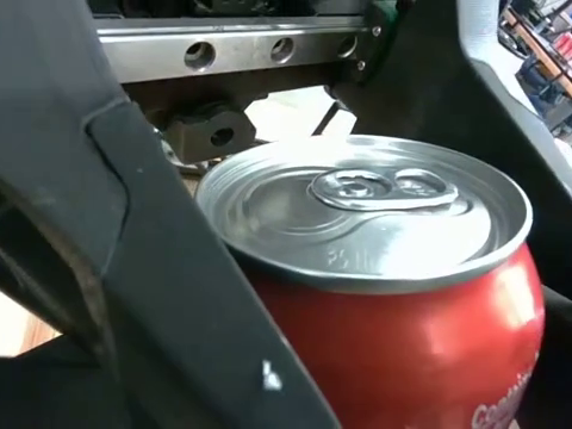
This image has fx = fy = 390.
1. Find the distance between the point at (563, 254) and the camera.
Depth: 7.1 centimetres.
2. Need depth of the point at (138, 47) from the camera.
7.2 centimetres or so.
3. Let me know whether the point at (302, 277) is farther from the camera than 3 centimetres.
Yep
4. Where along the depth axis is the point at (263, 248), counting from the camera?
Somewhere near 6.3 centimetres.
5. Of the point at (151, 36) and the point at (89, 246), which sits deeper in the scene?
It would be the point at (151, 36).
